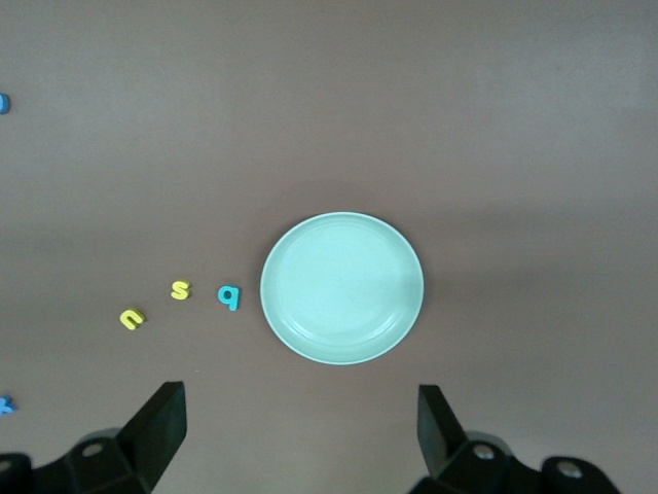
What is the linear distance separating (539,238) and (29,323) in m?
0.666

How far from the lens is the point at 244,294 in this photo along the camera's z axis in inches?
20.11

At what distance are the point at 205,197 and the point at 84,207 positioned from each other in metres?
0.147

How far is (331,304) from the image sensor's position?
513mm

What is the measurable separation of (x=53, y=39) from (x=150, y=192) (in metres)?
0.188

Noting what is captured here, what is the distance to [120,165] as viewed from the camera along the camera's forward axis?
0.465 meters

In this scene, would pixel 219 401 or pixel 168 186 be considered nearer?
pixel 168 186

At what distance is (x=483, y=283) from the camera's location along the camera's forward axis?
0.513 metres

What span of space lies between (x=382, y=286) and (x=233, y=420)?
0.939 feet

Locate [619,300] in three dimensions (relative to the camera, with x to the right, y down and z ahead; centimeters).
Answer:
(38.2, 6.8, 52.2)

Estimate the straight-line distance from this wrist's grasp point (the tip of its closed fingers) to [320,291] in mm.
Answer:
344

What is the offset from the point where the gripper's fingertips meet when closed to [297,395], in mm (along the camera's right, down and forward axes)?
(-36, 144, 387)

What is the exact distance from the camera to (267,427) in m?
0.564

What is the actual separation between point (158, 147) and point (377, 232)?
0.906 feet

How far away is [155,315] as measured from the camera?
0.516m

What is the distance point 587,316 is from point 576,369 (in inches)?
3.18

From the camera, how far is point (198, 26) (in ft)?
1.409

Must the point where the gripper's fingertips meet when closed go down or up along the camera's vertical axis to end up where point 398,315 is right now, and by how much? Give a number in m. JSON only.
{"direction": "down", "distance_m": 0.025}

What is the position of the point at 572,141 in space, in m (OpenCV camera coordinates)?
(0.286, -0.127, 0.469)

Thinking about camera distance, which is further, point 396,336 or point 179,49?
point 396,336

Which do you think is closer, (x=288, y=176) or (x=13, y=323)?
(x=288, y=176)

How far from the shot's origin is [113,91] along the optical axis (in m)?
0.444

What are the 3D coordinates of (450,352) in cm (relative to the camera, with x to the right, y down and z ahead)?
(16.2, 14.1, 53.8)

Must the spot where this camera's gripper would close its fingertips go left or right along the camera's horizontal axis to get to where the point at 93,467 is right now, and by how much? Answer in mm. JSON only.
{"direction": "left", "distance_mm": 49}

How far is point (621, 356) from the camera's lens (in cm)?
54.4
